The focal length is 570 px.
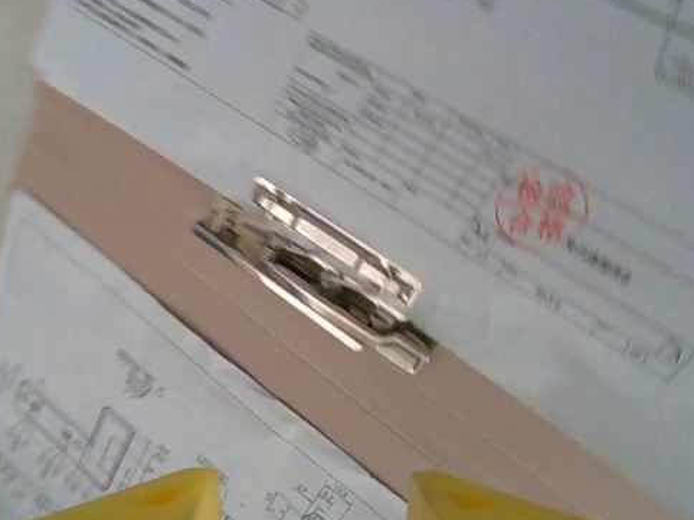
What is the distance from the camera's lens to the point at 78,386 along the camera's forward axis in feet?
0.87

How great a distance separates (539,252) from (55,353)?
0.743ft

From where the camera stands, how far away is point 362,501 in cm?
21.3

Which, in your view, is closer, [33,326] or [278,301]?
[278,301]

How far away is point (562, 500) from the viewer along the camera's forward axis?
183 millimetres

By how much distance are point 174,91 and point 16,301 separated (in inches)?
5.68

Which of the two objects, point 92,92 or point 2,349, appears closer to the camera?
point 92,92

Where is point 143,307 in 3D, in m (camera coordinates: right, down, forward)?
(-0.088, 0.020, 0.238)

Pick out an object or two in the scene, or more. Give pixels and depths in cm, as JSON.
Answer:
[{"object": "folder", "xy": [121, 221], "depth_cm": 23.4}]

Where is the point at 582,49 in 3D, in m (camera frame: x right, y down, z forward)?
(0.063, -0.056, 0.159)

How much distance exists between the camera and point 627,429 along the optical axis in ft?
0.56

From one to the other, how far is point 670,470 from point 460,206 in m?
0.10

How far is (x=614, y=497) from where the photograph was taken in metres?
0.18

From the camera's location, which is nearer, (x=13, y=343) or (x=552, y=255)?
(x=552, y=255)

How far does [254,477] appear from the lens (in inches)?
9.12

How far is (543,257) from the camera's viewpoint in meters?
0.17

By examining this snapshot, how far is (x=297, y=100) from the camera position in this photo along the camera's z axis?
19.2 cm

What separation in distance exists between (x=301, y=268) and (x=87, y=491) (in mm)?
181
